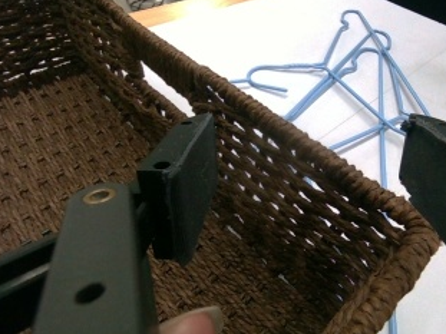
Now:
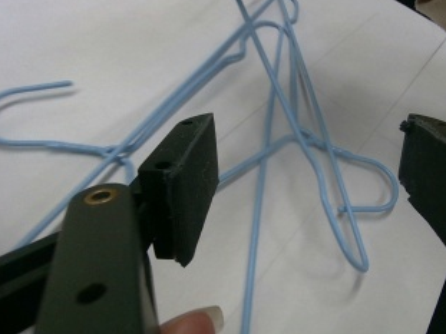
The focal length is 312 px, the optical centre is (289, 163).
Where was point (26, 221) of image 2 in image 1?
hidden
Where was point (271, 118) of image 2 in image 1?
[382, 107]
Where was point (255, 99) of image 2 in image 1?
[368, 96]
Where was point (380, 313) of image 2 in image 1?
out of view
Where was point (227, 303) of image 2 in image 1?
hidden
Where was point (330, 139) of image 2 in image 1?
hidden
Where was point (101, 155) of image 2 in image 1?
hidden
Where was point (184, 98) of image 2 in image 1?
[319, 92]
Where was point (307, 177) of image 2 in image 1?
hidden
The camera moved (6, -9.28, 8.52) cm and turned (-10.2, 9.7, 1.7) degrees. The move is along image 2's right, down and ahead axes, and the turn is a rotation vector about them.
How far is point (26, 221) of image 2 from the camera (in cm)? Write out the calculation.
Same point in image 1: hidden, so can't triangulate
Depth by eye ~ 18.5 cm
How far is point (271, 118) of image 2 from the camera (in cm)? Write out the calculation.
Same point in image 1: (382, 107)
Lens distortion: small
With the camera's turn undone = (382, 107) rotated by (10.2, -9.7, -1.7) degrees = (327, 48)
Shift in y = 48 - 118 = -70 px
Pixels from centre = 48 - 163 = -115 px
Depth = (focal length * move down - pixels from centre * move ahead) / shift = (312 * (-9.28) - (-115) * 8.52) / (-70) = (-2895.36 - (-979.8)) / (-70) = -1915.56 / (-70) = 27.4 cm
